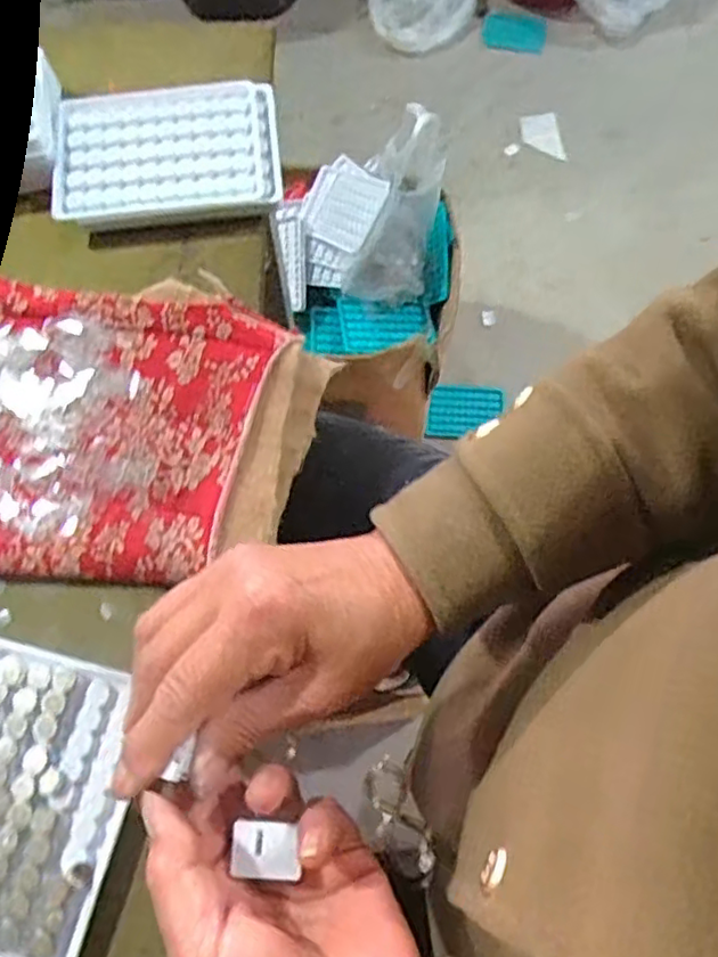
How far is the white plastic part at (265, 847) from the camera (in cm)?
26.5
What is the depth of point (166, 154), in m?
0.440
